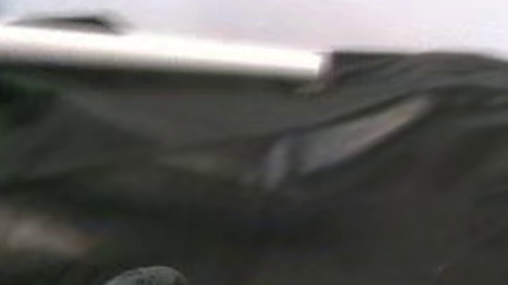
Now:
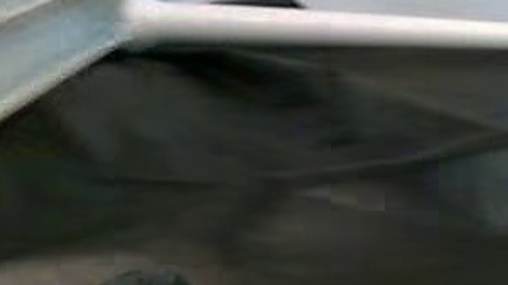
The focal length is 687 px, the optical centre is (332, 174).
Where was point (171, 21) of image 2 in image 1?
out of view
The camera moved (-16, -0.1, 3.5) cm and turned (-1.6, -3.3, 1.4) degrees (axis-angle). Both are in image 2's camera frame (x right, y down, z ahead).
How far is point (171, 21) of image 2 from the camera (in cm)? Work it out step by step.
Same point in image 1: out of view, so can't triangulate
Depth ≈ 52.4 cm
